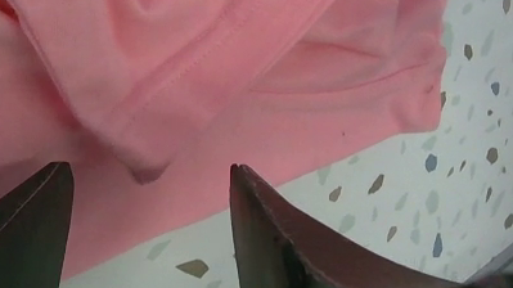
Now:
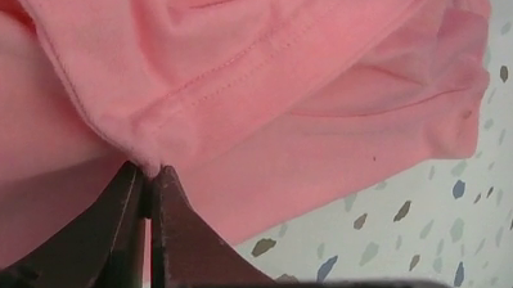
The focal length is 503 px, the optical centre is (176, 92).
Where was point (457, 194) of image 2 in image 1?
[429, 168]
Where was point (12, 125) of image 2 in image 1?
[1, 106]
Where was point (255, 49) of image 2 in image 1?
[221, 32]
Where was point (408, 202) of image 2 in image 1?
[381, 175]
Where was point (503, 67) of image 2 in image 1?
[467, 46]
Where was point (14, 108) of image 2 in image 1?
[3, 91]
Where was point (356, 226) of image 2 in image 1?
[332, 199]
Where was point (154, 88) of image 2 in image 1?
[129, 70]
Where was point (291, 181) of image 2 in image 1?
[264, 156]
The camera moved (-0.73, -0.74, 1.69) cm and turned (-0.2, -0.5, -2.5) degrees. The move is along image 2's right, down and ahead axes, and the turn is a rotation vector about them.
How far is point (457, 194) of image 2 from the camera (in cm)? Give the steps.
In image 1: (429, 168)
Lens distortion: small
With the camera's turn undone = (429, 168) rotated by (0.2, 0.5, 2.5) degrees = (431, 178)
Disparity in x = 431 - 457 = -26 px
Pixels from centre = 431 - 176 = 255 px
Depth = (focal length * move right - pixels from centre * move ahead) / disparity = (503 * (-0.73) - 255 * 1.69) / (-26) = (-367.19 - 430.95) / (-26) = -798.14 / (-26) = 30.7 cm
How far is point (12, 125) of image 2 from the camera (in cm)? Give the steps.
In image 1: (1, 106)
Lens distortion: small
With the camera's turn undone = (1, 106) rotated by (0.2, 0.5, 2.5) degrees = (6, 97)
Disparity in y = 97 - 125 = -28 px
Pixels from centre = 97 - 92 = 5 px
Depth = (focal length * move down - pixels from centre * move ahead) / disparity = (503 * (-0.74) - 5 * 1.69) / (-28) = (-372.22 - 8.45) / (-28) = -380.67 / (-28) = 13.6 cm
